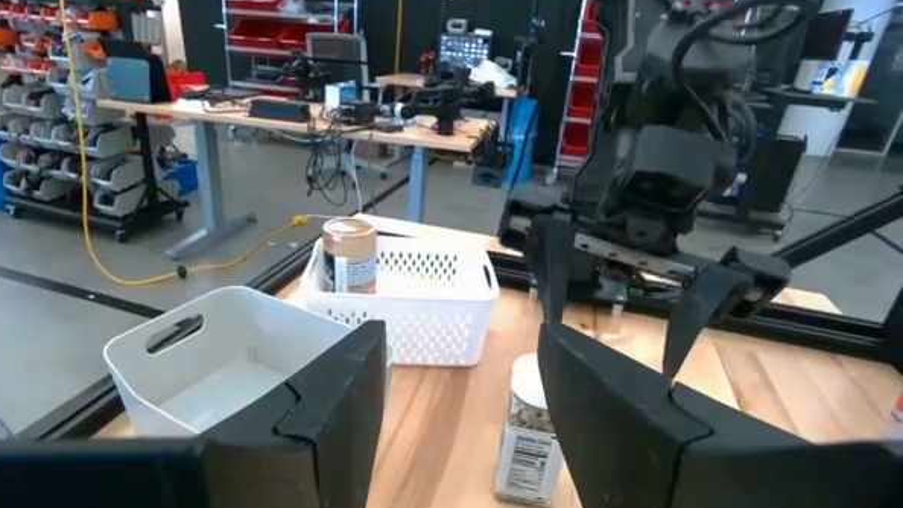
measured fingertip distance to the white bin at (192, 384)	16 in
tool tip to the white perforated basket at (435, 297) along axis	13 in
